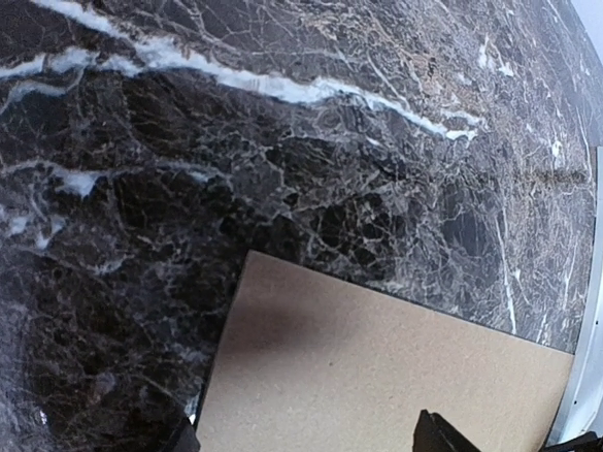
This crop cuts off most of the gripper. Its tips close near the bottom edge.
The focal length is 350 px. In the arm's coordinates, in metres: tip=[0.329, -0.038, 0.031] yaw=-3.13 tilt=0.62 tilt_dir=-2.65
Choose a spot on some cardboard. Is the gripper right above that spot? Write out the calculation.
Cardboard: at (331, 365)
Where the gripper would land: (274, 406)
Offset right in the picture ≈ 0.022 m
Offset up in the picture ≈ 0.009 m
Picture right, in the arm's axes = (cos(yaw), sin(yaw)) = (cos(-3.13), sin(-3.13)) = (-1.000, -0.012)
Picture up, in the arm's axes = (-sin(yaw), cos(yaw)) = (0.012, -1.000)
Move = offset right × picture right + offset up × picture up = 0.022 × (-1.000, -0.012) + 0.009 × (0.012, -1.000) = (-0.022, -0.009) m
Goal = tip + move = (0.329, -0.038) + (-0.022, -0.009) = (0.307, -0.047) m
Length of the move = √((-0.022)² + (-0.009)²) = 0.024 m
Lined up (within 0.02 m)? 0.024 ≥ 0.02, so no
